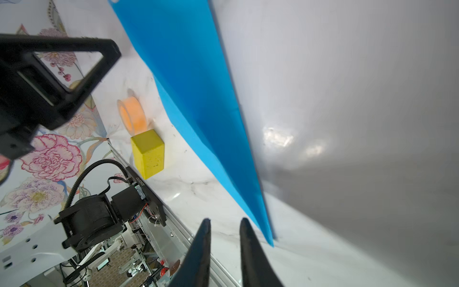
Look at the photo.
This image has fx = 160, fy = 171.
Query: Would it be wrong to say the gripper is to the left of the small yellow block seen at 147,142 in the wrist camera image?
Result: Yes.
Query: Would the small orange roll seen at 129,109 be on the right or left hand side of a person looking over the camera's shoulder?
Result: Left.
